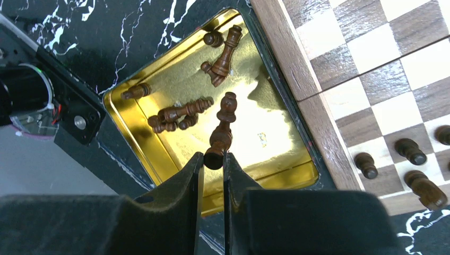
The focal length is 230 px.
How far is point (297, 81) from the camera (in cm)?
20.5
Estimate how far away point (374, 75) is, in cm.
18.7
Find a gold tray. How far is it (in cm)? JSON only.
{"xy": [269, 151], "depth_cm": 25.9}
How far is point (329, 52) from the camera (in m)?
0.19
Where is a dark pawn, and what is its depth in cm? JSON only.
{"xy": [407, 147], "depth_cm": 18.7}
